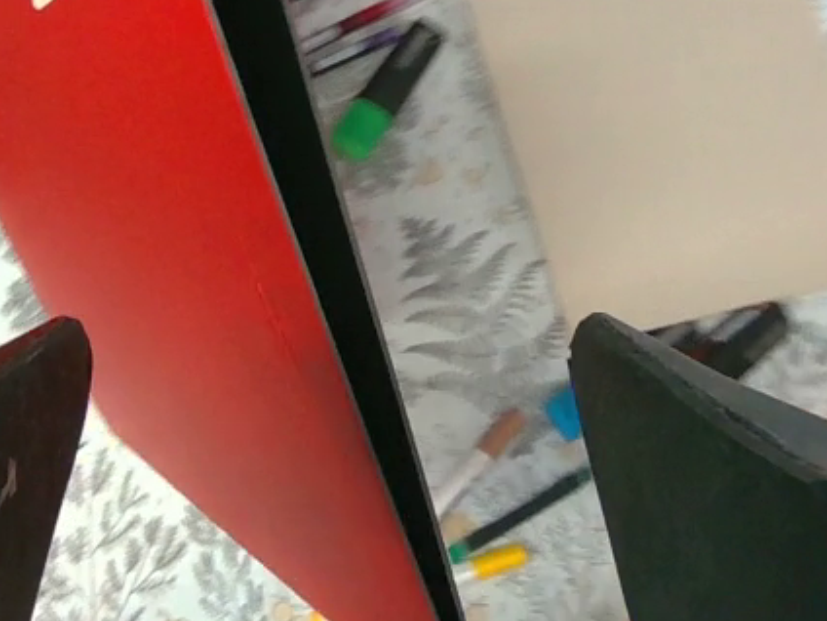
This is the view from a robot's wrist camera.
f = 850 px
the red folder at [121, 94] lateral offset (inches; use signs: + is right): -1.9
measured fingertip distance to the green-capped highlighter at [369, 118] (inches): 15.2
end effector to the red folder at [121, 94] axial (inches): 2.8
